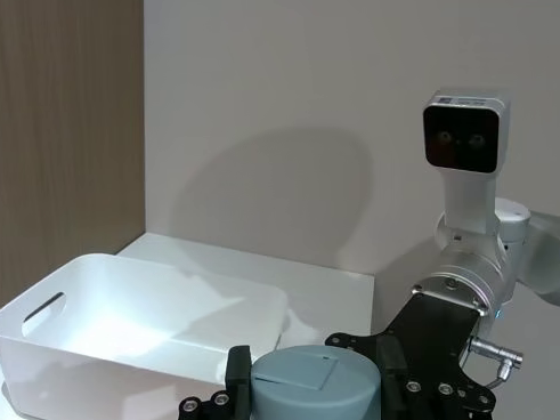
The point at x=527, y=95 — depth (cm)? The point at x=527, y=95 sits about 68.4 cm away.
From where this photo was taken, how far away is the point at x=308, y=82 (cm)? Close to 76.2 cm.
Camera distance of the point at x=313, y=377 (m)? 0.166 m.
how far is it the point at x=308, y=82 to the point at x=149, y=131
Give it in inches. They're about 12.7 in apart.
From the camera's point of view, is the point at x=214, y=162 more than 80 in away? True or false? False
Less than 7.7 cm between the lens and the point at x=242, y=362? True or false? False
